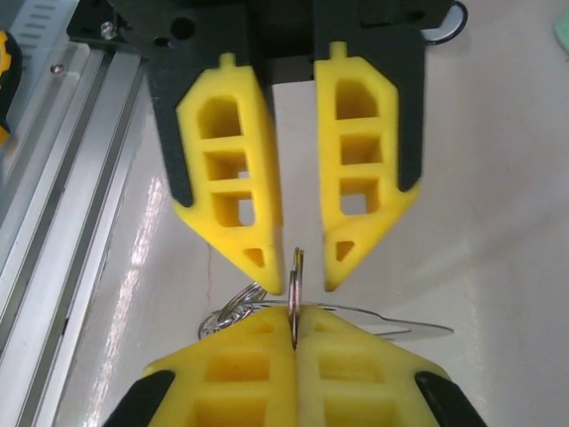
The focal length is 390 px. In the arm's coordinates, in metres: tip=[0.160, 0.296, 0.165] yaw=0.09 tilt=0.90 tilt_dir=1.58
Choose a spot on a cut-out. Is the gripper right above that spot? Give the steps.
Cut-out: at (356, 102)
Going straight down, the gripper lands at: (267, 350)
Error right in the image ≈ 0.014 m
Error up in the image ≈ 0.054 m
Image right, in the arm's axes = (cos(yaw), sin(yaw)) = (cos(0.09), sin(0.09)) = (0.996, 0.090)
Image up, in the arm's axes = (-sin(yaw), cos(yaw)) = (-0.090, 0.996)
Move = error right * image right + error up * image up = 0.014 * (0.996, 0.090) + 0.054 * (-0.090, 0.996) = (0.009, 0.055) m
Target = tip + move = (0.160, 0.296) + (0.009, 0.055) = (0.169, 0.351) m
Distance to move = sqrt(0.009^2 + 0.055^2) = 0.056 m
Lined up (within 0.02 m)? 0.056 >= 0.02, so no
